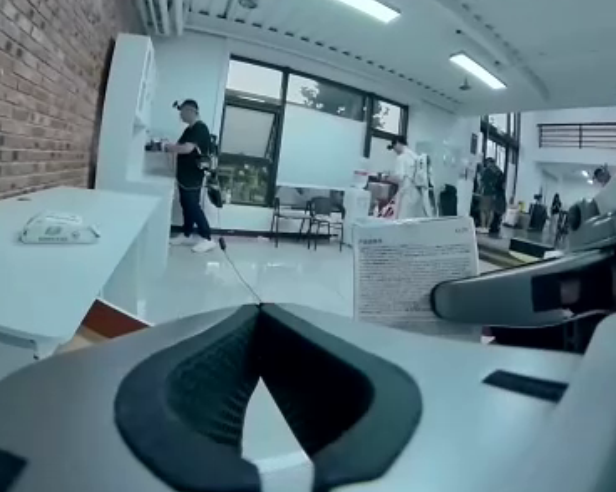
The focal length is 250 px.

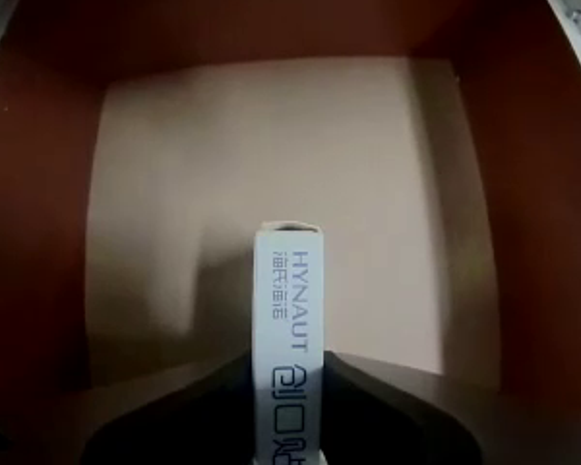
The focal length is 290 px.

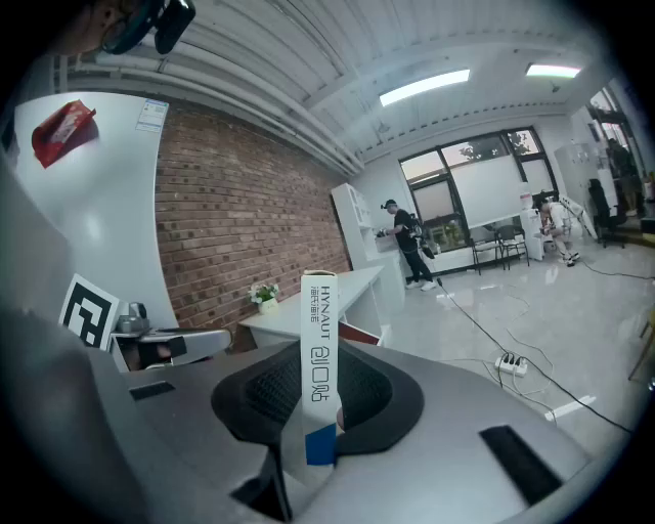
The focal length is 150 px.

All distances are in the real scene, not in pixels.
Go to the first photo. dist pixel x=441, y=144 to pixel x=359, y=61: 2.1 metres
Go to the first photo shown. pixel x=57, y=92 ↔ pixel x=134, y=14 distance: 1.5 metres
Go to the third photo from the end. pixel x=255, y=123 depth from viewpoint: 3.2 metres
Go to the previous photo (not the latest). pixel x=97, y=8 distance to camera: 0.1 metres
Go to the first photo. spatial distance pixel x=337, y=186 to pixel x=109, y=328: 3.8 metres
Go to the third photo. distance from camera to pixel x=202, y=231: 0.7 metres
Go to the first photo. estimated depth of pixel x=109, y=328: 0.5 metres
